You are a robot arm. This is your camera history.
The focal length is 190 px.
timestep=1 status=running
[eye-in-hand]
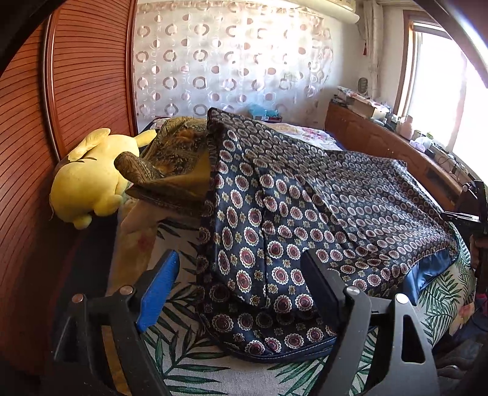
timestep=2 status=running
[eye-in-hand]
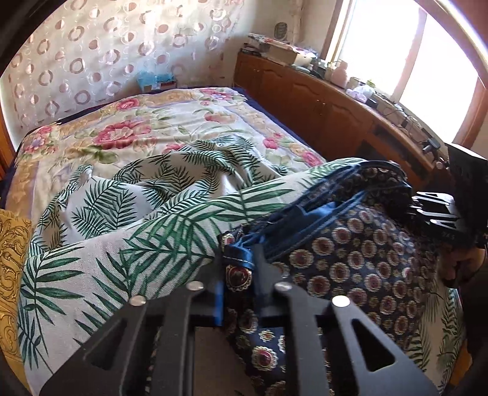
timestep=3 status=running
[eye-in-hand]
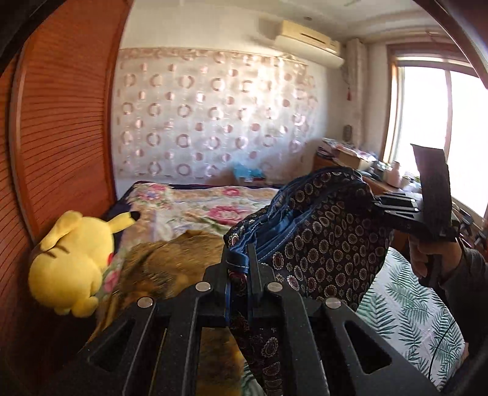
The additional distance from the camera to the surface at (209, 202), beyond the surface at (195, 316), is 115 centimetres.
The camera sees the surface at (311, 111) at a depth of 187 centimetres.
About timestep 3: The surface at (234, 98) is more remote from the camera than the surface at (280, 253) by 154 centimetres.
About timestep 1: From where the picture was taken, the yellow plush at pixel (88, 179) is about 35 centimetres away.
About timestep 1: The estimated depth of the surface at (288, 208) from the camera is 18 centimetres.
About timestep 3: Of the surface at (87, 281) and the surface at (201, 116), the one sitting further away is the surface at (201, 116).
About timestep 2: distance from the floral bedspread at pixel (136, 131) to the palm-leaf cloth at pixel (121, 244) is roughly 72 centimetres
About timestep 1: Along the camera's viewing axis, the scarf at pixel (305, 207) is 18 centimetres out.
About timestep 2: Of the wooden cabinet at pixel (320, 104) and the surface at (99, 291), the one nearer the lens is the surface at (99, 291).
